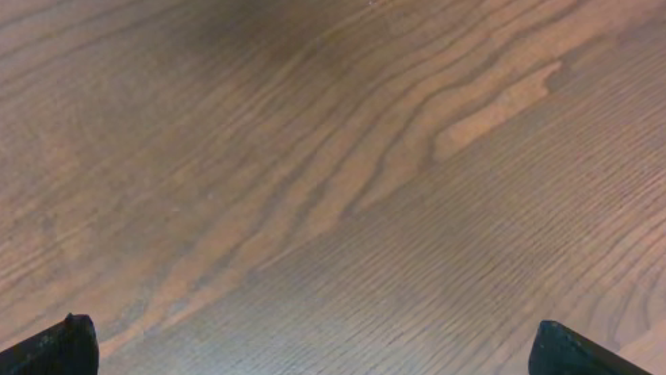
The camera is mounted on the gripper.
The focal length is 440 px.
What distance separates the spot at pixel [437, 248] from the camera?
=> The camera is 0.311m from the spot at pixel [437, 248].
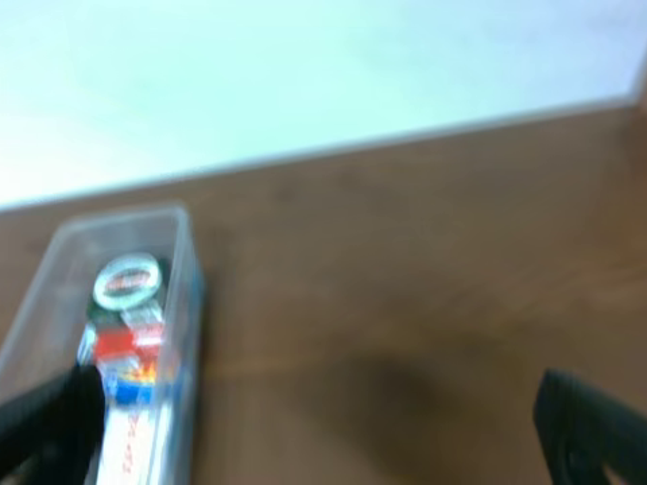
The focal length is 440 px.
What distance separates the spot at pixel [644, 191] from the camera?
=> The camera is 0.525m from the spot at pixel [644, 191].
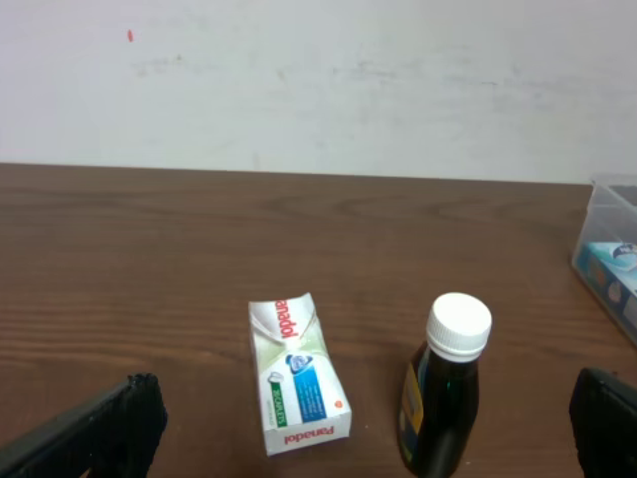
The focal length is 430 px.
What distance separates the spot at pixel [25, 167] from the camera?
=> The camera is 0.610m from the spot at pixel [25, 167].
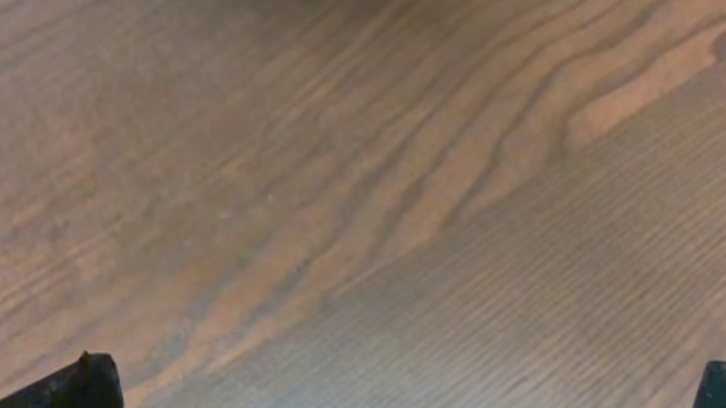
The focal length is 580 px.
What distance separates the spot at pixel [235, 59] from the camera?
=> The camera is 0.312m from the spot at pixel [235, 59].
